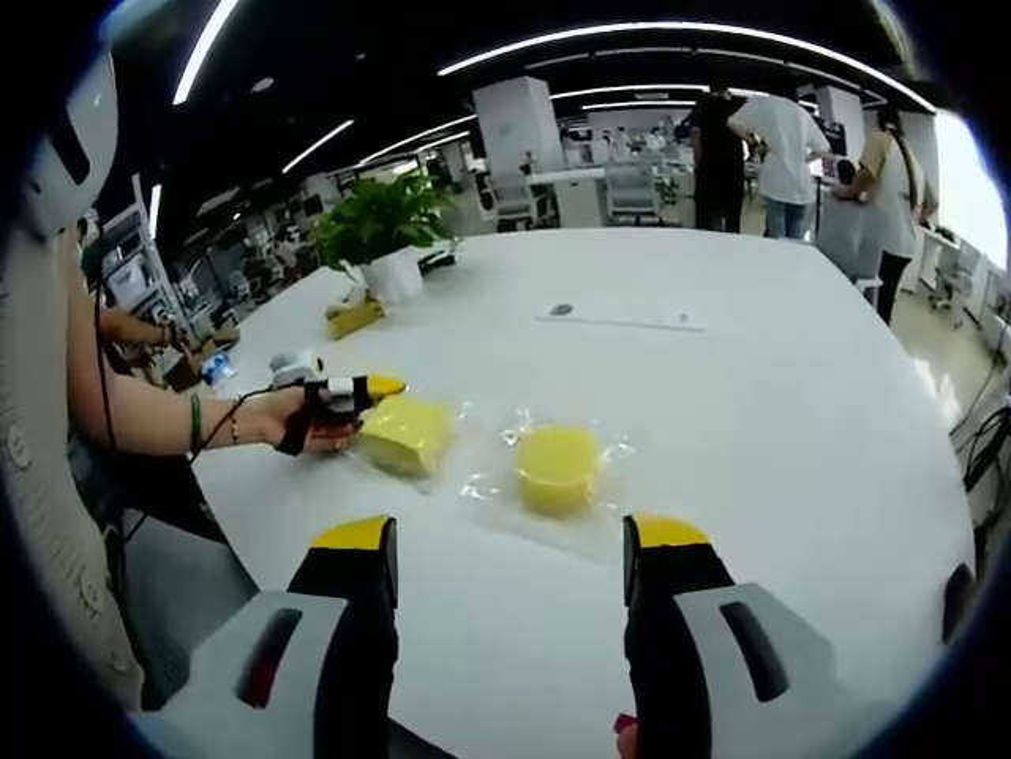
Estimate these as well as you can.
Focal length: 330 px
the yellow round silicone block at (558, 467) aperture needed: 7 centimetres
d(the potted green plant at (384, 226), the white round table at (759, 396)): 77 centimetres
Euclidean the yellow round silicone block at (558, 467)–the yellow square silicone block at (406, 435): 17 centimetres
